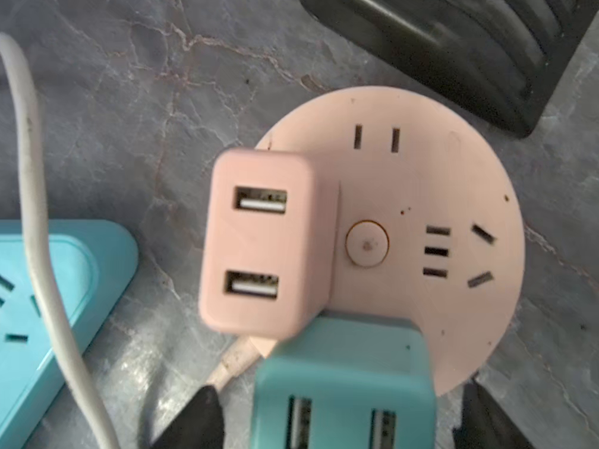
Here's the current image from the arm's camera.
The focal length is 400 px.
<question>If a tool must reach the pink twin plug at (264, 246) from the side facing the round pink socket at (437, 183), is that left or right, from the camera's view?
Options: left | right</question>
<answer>right</answer>
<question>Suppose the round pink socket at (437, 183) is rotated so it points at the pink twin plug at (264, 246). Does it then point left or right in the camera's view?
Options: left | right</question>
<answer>left</answer>
